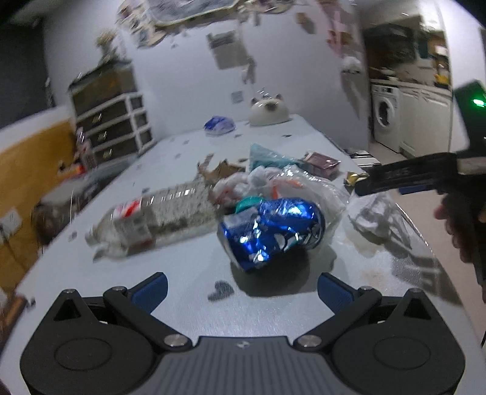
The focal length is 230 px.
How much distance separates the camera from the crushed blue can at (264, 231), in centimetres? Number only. 21.7
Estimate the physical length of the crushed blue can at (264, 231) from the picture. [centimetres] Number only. 10.4
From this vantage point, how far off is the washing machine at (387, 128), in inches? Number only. 89.8
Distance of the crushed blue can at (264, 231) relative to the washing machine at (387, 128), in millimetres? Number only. 3008
